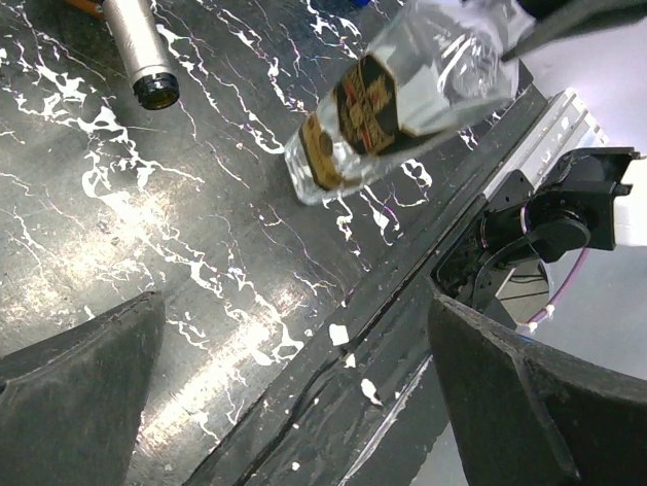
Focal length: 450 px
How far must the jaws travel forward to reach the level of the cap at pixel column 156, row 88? 169 millimetres
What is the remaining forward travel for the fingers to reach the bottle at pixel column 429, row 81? 137 millimetres
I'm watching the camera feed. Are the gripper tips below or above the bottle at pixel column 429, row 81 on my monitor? below
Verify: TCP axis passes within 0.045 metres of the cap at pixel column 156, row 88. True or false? false
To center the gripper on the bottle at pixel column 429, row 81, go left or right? right
